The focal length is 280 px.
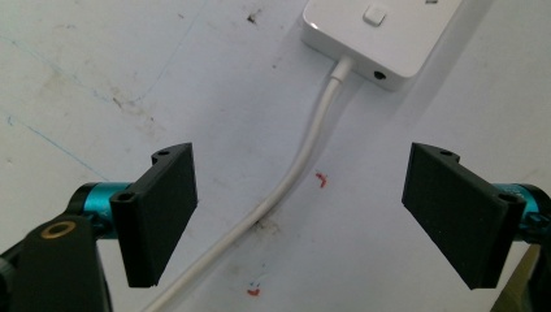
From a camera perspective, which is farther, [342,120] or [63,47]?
[63,47]

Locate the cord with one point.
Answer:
(293, 176)

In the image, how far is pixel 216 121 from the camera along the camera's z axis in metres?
0.219

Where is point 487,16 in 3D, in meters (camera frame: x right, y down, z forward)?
(0.157, -0.103, 0.207)

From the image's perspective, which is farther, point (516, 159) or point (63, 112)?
point (63, 112)

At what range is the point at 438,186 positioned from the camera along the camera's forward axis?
0.293 feet

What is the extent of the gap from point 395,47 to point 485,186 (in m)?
0.136

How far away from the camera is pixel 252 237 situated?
0.690 ft

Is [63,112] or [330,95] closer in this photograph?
[330,95]

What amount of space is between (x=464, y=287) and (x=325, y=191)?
0.385ft

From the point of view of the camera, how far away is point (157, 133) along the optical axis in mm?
222

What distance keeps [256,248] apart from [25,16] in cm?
27.6

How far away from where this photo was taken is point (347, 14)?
0.186m

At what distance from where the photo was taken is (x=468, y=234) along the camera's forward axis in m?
0.076

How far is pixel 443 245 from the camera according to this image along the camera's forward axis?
0.282 ft

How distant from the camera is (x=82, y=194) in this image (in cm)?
8.1

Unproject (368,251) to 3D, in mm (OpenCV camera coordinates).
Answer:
(67, 69, 203)

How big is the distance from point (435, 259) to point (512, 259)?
51 mm
